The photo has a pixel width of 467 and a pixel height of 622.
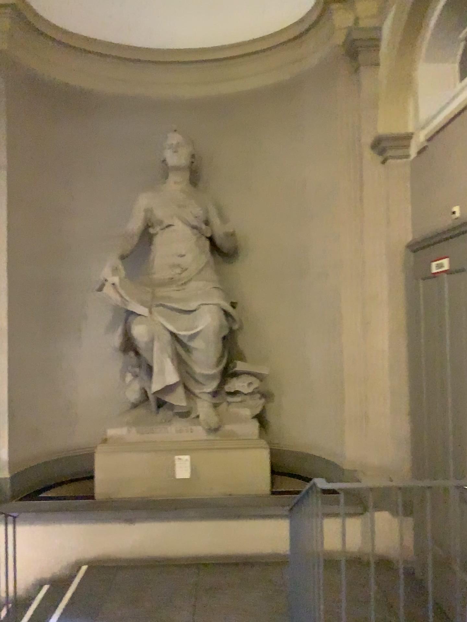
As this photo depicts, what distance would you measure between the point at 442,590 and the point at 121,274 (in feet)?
11.9

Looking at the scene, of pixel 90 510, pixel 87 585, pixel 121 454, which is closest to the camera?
pixel 87 585

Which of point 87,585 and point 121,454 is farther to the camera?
point 121,454

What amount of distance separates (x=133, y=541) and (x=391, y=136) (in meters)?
4.20

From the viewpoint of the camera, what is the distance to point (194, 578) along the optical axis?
14.0 feet

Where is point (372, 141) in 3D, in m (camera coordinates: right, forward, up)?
(1.27, 4.71, 1.49)

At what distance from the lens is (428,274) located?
3854 mm

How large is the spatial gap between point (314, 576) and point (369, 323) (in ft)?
9.61

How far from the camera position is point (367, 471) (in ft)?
15.8

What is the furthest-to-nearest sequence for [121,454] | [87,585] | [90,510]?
1. [121,454]
2. [90,510]
3. [87,585]

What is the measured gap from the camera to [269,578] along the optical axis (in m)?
4.25

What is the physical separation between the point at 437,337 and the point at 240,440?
208cm

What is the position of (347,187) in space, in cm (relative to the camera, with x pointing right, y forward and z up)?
(110, 494, 112)

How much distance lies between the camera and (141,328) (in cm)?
477

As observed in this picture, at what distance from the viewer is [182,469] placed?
190 inches

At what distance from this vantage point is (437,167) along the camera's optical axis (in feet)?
12.9

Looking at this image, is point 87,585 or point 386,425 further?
point 386,425

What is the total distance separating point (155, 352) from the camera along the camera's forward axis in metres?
4.73

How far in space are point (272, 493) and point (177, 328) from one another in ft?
6.02

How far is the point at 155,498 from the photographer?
478 centimetres

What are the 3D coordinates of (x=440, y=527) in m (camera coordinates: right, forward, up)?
(1.42, 3.53, -1.52)

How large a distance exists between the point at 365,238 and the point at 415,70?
1.45m
